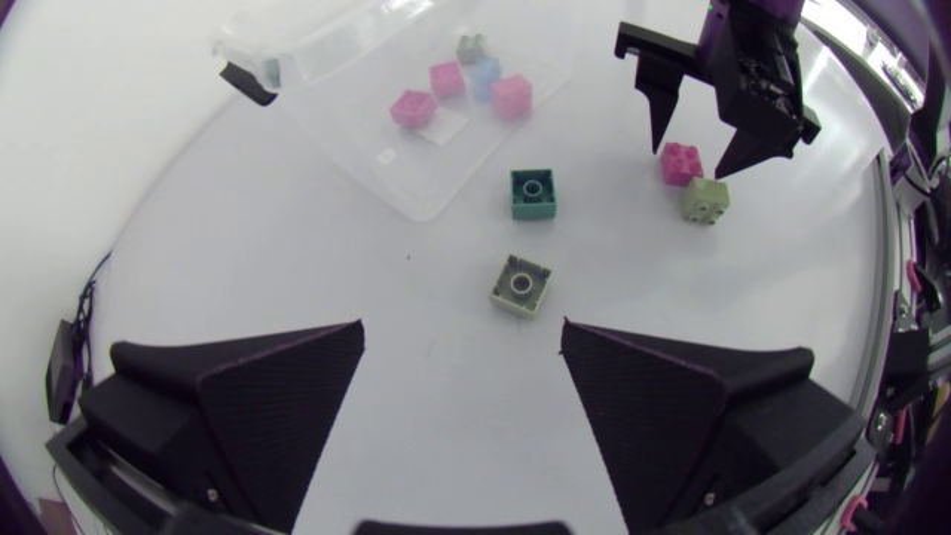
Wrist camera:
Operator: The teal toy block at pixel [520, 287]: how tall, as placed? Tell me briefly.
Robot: Its top is 2.2 cm up.
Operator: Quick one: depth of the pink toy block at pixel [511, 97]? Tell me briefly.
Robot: Around 26.9 cm.
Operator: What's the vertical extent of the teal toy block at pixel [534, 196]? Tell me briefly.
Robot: It's 2.2 cm tall.
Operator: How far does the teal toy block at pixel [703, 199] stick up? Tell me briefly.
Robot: It's 3.1 cm tall.
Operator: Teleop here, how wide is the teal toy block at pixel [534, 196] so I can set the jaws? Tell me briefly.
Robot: 3.2 cm, roughly.
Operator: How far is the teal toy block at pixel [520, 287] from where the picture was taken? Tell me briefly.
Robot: Its depth is about 21.3 cm.
